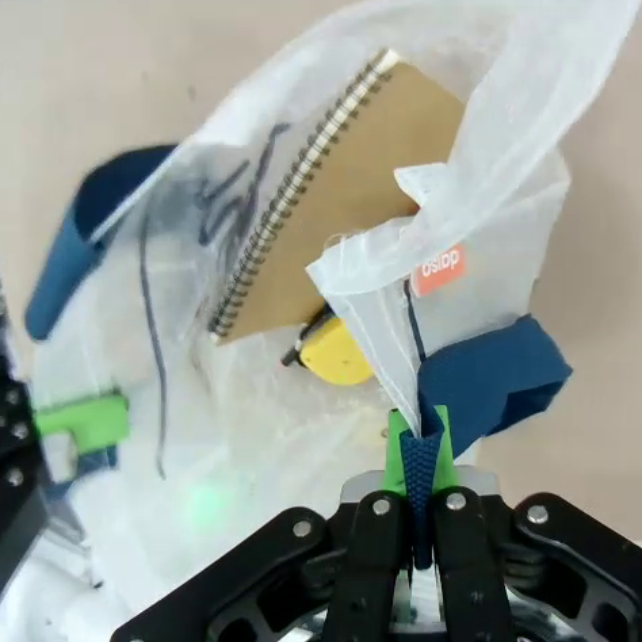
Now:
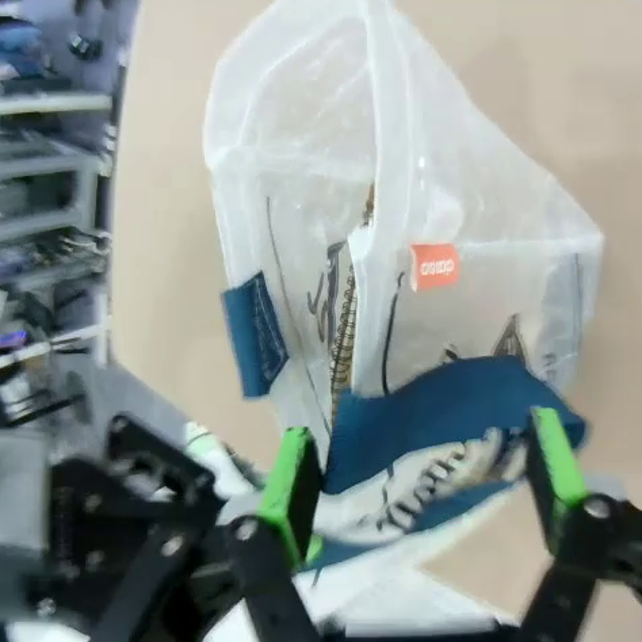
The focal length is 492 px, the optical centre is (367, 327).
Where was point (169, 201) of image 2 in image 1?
[46, 208]
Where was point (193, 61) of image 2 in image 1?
[39, 58]
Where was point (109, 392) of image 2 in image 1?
hidden
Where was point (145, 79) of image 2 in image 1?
out of view
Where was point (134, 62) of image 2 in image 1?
out of view
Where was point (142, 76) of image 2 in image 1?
out of view
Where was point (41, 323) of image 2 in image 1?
out of view
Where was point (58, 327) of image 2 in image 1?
out of view
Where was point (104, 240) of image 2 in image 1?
out of view
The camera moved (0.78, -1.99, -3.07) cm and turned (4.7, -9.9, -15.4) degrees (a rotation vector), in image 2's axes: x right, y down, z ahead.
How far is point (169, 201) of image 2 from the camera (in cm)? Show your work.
Match in image 1: (46, 208)
Lens distortion: too large to triangulate
Depth ≈ 55.6 cm
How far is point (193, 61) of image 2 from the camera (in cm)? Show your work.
Match in image 1: (39, 58)
Lens distortion: too large to triangulate
Depth ≈ 49.4 cm
